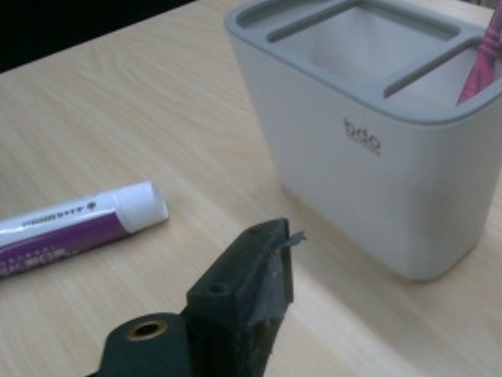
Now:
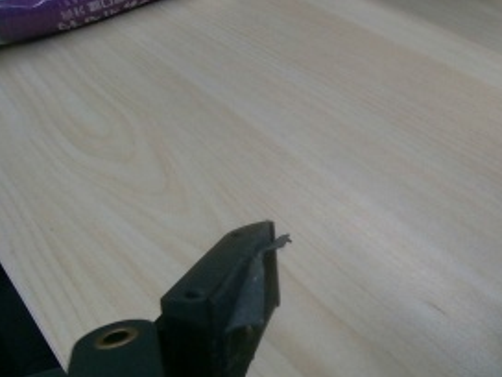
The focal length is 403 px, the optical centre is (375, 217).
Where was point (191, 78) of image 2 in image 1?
hidden
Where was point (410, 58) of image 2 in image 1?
[330, 361]
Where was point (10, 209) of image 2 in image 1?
out of view
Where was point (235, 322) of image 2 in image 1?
on the gripper
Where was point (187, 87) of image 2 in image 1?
out of view
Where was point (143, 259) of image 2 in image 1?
out of view
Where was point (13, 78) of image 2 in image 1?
out of view
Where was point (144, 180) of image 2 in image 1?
out of view
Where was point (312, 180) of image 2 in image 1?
out of view
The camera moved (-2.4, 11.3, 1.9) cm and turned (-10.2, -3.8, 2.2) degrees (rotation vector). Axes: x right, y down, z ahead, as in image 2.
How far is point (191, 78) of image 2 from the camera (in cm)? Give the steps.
Match in image 1: hidden, so can't triangulate
Depth by eye ≈ 20.4 cm
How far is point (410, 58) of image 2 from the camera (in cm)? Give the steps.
Match in image 1: (330, 361)
Lens distortion: small
With the camera's turn undone = (330, 361) rotated by (10.2, 3.8, -2.2) degrees = (362, 285)
Disparity in y = 285 - 58 = 227 px
Pixels from centre = 285 - 217 = 68 px
Depth = (focal length × move down - pixels from centre × move ahead) / disparity = (403 × 11.3 - 68 × 1.9) / 227 = (4553.9 - 129.2) / 227 = 4424.7 / 227 = 19.5 cm
